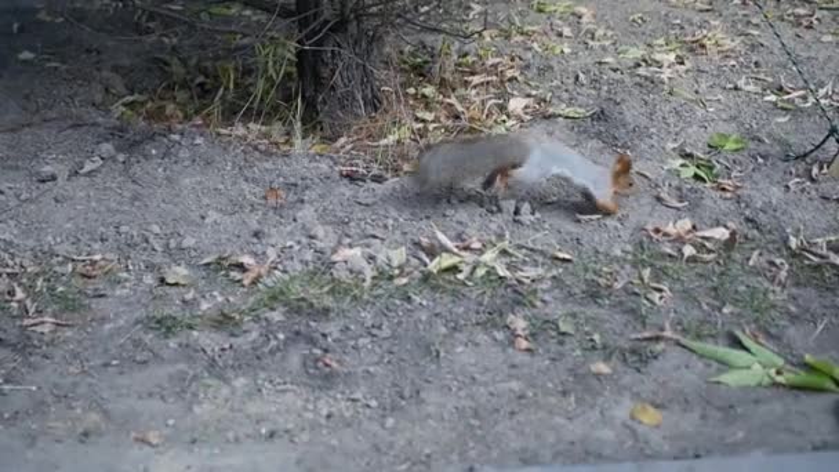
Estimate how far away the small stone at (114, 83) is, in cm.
544.1
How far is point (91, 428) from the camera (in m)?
3.486
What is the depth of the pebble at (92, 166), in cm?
489.1
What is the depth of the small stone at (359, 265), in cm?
412.5
